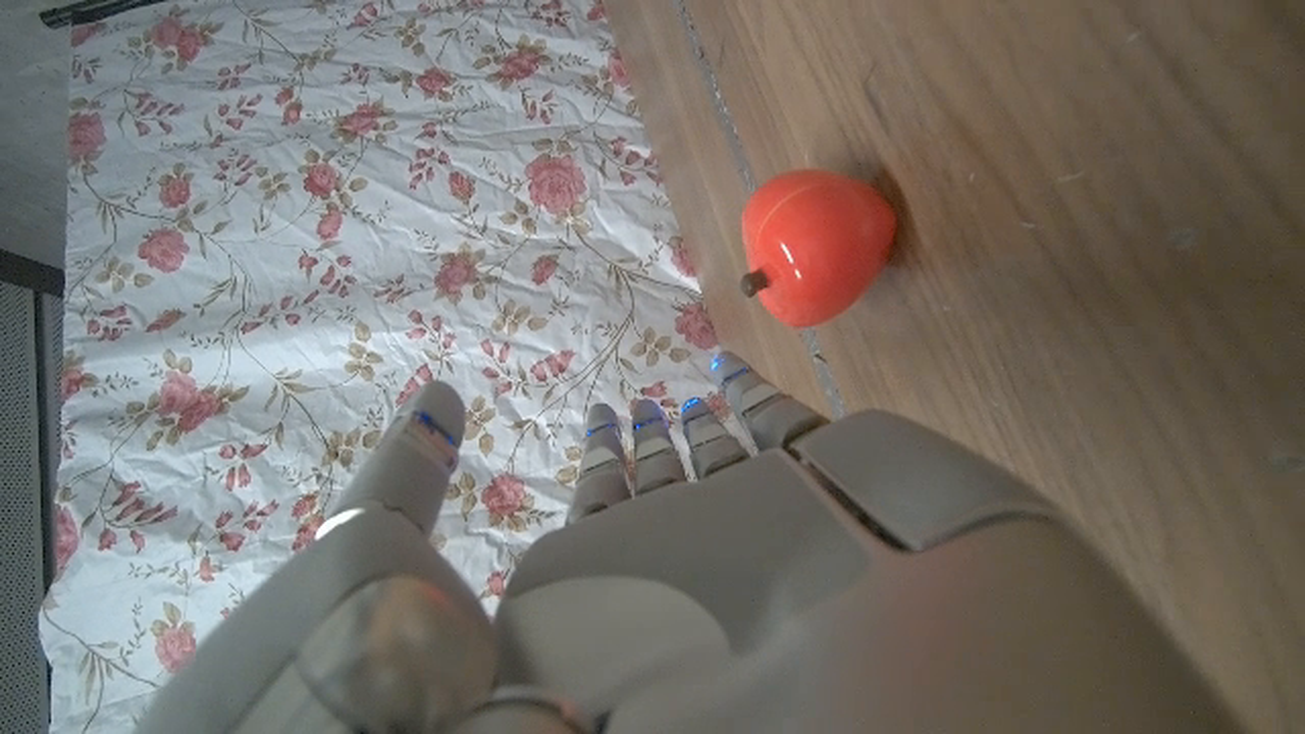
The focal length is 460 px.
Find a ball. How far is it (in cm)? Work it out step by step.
Position in the image: (818, 243)
Edges: (750, 196), (869, 285)
Size in the image = √((869 - 750)² + (285 - 196)²) = 149 px
Actual size ≈ 5.7 cm
Depth = focal length · actual size / size in the image = 460 · 5.7 / 149 = 17.6 cm
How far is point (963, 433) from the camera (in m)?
0.18
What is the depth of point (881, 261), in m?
0.18
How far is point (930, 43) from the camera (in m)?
0.14
